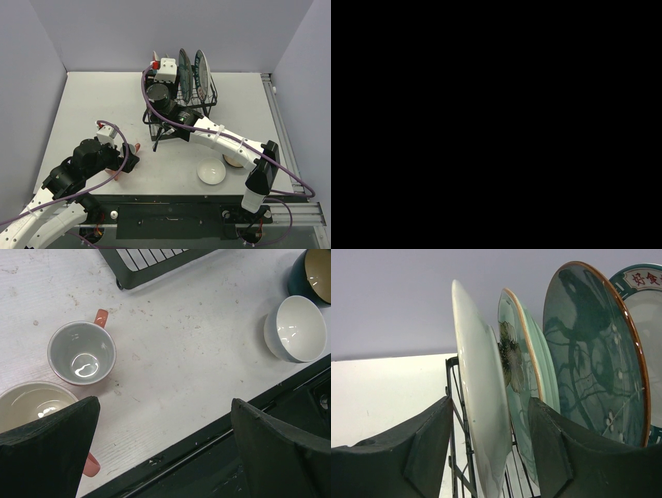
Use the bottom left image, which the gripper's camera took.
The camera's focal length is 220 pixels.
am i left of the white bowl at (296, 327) yes
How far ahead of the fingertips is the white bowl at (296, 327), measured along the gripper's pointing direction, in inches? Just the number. 10.3
